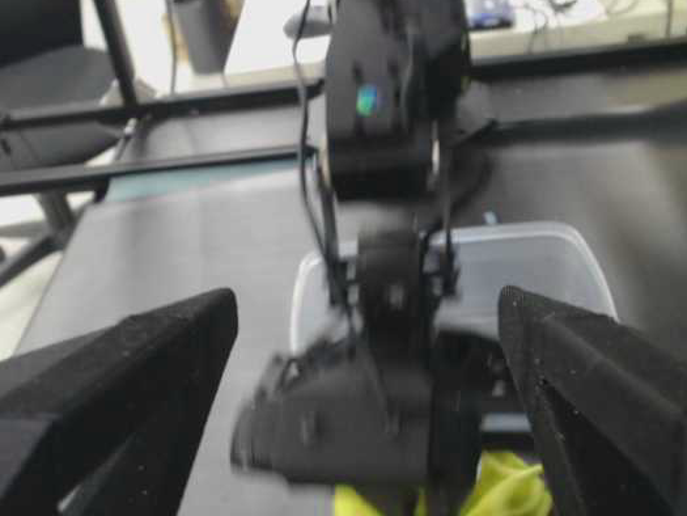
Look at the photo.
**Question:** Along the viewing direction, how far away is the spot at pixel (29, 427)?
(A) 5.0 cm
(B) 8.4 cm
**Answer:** B

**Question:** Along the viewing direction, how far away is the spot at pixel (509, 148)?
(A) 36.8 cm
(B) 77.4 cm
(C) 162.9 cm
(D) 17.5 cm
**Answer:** B

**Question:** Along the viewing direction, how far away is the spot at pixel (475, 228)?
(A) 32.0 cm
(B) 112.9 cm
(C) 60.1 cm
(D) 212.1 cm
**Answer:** C

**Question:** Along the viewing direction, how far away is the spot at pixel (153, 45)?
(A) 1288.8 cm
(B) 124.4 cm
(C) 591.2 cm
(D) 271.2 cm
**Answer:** D

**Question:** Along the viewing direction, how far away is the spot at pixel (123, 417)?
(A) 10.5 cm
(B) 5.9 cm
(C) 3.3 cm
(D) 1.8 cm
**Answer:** A

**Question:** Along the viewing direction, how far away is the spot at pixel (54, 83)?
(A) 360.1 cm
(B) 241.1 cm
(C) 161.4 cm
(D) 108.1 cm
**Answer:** C

